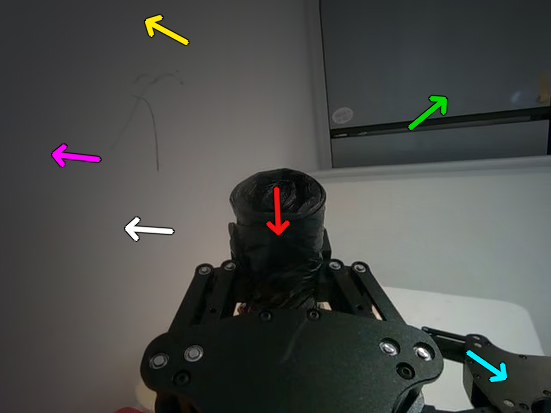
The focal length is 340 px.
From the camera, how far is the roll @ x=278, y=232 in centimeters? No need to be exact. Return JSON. {"estimate_cm": 14}
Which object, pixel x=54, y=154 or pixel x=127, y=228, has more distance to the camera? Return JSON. {"estimate": "pixel x=127, y=228"}
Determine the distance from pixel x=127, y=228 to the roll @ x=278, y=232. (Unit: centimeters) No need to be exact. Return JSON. {"estimate_cm": 37}
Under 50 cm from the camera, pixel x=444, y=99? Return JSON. {"estimate": false}
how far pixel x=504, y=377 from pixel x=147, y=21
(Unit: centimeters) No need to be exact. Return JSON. {"estimate_cm": 56}
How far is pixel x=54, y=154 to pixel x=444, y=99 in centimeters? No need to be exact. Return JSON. {"estimate_cm": 99}
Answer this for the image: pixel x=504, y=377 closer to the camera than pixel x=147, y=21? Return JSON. {"estimate": true}
